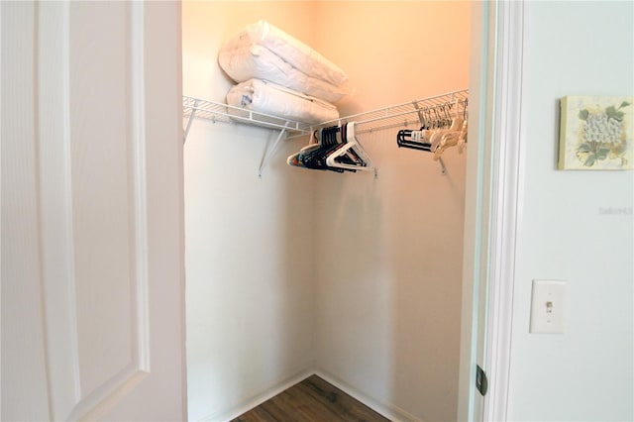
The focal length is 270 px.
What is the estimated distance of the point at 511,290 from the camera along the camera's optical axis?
598mm

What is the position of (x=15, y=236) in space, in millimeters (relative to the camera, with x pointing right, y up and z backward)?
(-300, -25, -267)

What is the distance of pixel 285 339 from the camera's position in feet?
6.68

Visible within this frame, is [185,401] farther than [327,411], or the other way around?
[327,411]

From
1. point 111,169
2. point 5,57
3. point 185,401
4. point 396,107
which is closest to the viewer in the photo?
point 5,57

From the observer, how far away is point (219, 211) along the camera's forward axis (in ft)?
5.41

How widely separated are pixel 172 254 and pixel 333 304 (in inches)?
67.2

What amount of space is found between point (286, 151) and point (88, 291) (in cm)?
170

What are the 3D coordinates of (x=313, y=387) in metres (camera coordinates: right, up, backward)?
(-0.03, -1.32, -2.00)

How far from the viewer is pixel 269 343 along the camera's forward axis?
1.94 m

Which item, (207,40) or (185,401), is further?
(207,40)

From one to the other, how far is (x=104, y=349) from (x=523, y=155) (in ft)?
2.78

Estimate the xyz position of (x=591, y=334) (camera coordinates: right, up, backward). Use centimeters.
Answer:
(62, -28, -61)

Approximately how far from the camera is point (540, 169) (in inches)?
23.2

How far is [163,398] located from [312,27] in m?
2.38

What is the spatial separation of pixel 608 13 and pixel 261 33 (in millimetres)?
1222

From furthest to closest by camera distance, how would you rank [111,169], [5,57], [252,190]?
[252,190] → [111,169] → [5,57]

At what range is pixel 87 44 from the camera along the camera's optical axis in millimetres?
346

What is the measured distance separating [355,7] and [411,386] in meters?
2.50

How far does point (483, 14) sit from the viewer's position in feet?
2.00

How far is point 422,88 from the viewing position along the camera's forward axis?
154 cm

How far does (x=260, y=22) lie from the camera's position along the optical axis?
1289 millimetres
